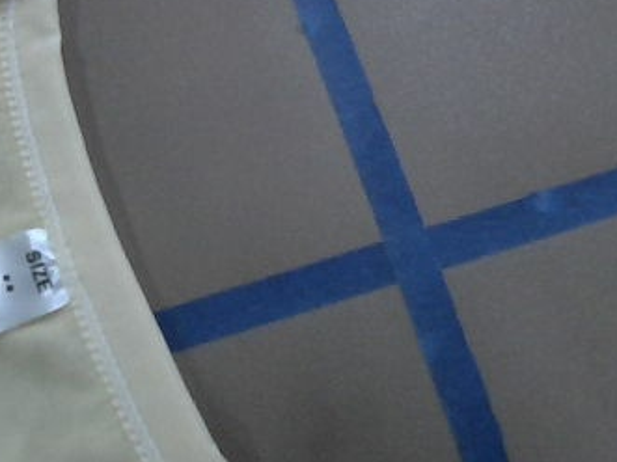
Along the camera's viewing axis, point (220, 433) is 18.8 centimetres out.
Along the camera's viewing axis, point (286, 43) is 20.6 centimetres out.
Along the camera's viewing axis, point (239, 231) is 19.7 centimetres out.
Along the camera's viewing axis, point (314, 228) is 19.6 centimetres out.
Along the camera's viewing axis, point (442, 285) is 19.3 centimetres out.
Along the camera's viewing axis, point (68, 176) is 20.0 centimetres out.
